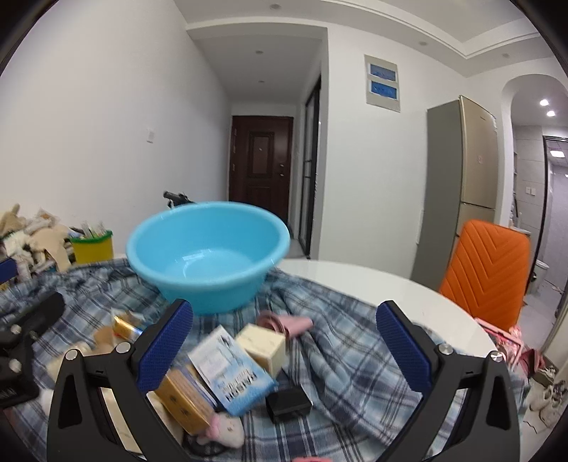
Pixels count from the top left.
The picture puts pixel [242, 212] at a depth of 0.51 metres.
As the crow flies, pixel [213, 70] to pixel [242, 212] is 3.12 metres.
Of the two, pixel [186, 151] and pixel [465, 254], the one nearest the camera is pixel [465, 254].
